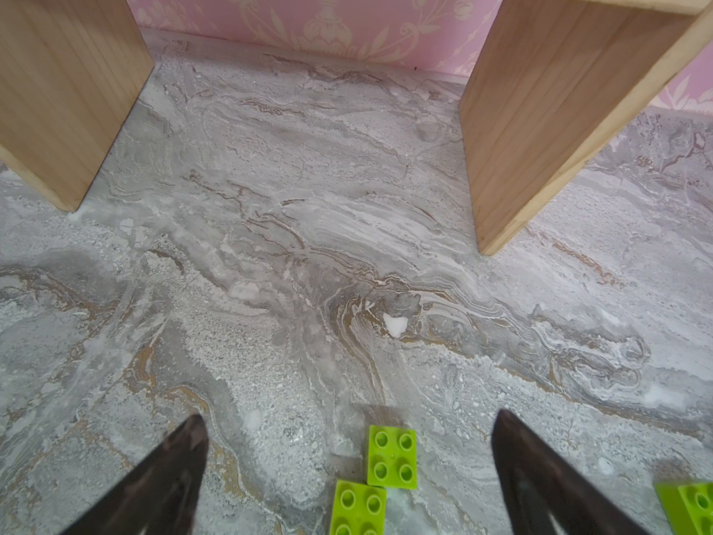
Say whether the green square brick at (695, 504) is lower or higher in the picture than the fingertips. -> lower
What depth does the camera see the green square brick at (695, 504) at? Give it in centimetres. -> 21.0
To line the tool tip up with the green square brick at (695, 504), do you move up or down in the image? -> down
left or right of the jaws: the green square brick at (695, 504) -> right
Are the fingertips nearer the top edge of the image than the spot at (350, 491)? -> yes
